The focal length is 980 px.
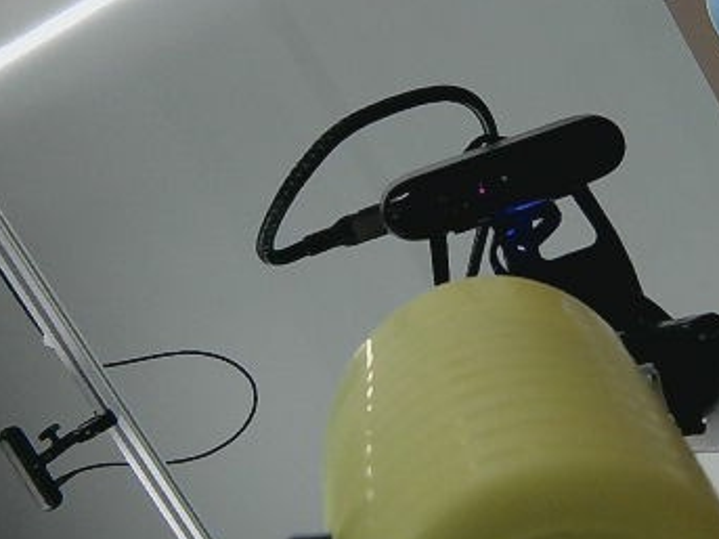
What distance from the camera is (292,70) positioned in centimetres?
233.3

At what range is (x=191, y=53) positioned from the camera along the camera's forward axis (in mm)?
2327

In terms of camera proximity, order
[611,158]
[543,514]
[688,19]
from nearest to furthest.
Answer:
[543,514] → [611,158] → [688,19]

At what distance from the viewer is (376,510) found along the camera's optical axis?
5.31 inches

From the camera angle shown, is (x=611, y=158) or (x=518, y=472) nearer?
(x=518, y=472)

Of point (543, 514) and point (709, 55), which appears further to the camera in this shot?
point (709, 55)

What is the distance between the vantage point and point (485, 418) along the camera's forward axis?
13.6cm

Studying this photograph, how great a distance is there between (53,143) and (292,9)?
2.107ft

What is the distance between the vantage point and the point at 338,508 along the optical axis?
0.503 ft

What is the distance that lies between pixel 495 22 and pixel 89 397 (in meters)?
1.395

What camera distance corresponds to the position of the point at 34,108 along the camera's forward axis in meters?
2.353

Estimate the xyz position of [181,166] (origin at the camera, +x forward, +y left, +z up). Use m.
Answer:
(2.374, 0.421, 0.246)

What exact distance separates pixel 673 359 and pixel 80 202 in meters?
2.258

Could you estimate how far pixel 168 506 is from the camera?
139.9 centimetres

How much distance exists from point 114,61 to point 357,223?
2085 mm

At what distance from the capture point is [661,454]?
128 mm

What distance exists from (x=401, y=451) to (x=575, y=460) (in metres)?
0.029

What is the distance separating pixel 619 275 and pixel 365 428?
176 mm

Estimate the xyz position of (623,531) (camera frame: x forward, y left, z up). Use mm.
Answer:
(116, -32, -32)

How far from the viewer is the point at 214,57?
2329 mm

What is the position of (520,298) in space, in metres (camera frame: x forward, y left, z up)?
(0.178, -0.030, -0.005)

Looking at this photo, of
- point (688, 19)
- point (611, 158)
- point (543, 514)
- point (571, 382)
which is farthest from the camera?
point (688, 19)
